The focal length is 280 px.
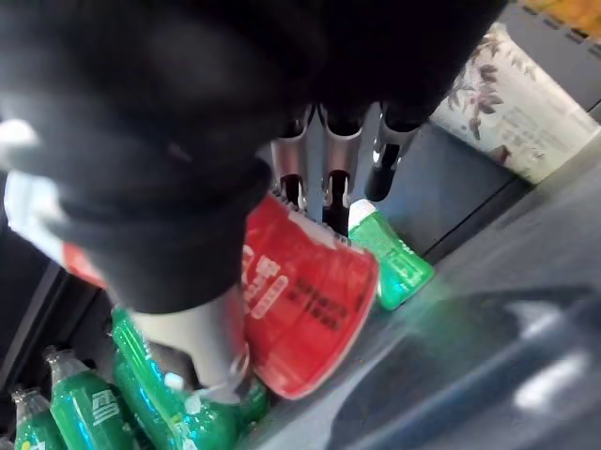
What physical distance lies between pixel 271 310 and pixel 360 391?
67mm

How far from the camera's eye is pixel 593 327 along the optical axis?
0.058 m

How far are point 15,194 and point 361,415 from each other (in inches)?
5.39

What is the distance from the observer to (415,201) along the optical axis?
1.096ft

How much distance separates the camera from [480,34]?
0.067 metres

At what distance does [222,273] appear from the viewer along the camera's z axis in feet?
0.218

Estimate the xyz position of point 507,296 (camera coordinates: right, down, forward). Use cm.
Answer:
(7.4, 2.1, 9.8)

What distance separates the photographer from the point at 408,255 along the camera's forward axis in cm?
24.9

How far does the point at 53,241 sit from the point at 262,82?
3.57 inches

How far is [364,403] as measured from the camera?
4.50 inches

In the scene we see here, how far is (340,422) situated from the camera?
0.115m

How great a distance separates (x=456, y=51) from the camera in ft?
0.225

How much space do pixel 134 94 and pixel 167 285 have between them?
0.038 metres

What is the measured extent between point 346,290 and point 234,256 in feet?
0.160

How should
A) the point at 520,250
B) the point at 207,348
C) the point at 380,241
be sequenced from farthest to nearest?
the point at 380,241
the point at 520,250
the point at 207,348

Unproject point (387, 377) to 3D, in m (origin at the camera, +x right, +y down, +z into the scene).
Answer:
(0.039, 0.059, 0.119)

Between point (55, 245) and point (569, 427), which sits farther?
point (55, 245)

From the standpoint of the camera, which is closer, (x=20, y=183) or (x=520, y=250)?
(x=20, y=183)

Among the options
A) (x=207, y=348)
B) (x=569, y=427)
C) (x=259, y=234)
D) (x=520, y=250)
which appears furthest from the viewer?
(x=520, y=250)

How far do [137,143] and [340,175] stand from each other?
11.7 cm

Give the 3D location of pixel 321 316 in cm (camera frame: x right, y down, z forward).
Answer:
(1.0, 2.7, 9.7)

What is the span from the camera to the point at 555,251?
9.9cm

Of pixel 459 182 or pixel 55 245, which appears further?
pixel 459 182
